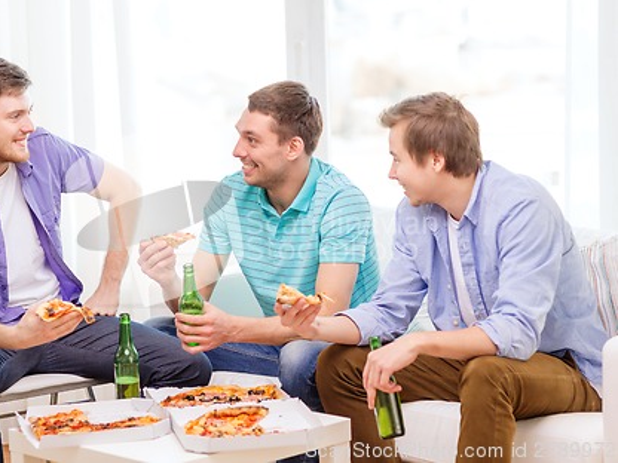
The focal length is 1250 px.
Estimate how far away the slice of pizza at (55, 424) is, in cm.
256.2
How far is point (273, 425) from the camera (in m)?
2.47
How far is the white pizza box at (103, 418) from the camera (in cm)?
260.0
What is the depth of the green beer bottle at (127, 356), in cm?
299.0
